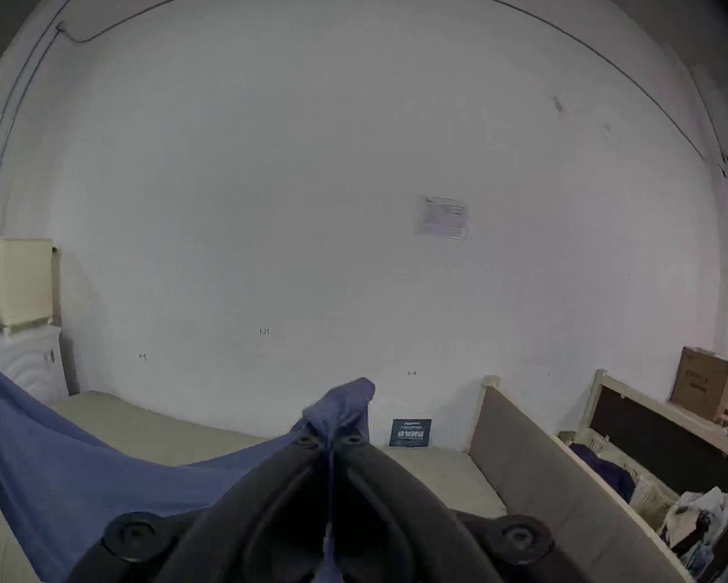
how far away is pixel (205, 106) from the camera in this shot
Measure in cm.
It's about 94.7cm away.
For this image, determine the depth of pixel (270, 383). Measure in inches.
I'd estimate 41.0in.
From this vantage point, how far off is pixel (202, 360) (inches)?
40.1in, roughly.
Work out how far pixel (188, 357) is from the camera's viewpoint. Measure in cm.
It's about 101.3cm away.
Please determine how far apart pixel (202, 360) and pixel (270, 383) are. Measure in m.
Somewhere around 0.324m.
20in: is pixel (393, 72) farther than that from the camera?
Yes
